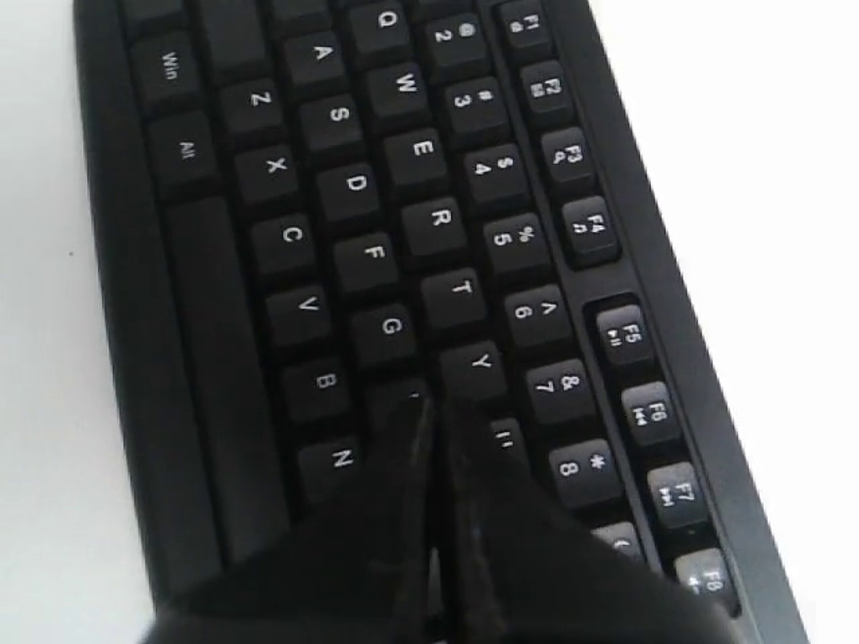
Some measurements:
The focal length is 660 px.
### Project the fingertip-to-keyboard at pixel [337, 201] vector onto the approach axis: how long is it in centimetres?
approximately 6.4 centimetres

### how much left or right till im lined up with the keyboard
Give it in centimetres.
left 2.4 centimetres

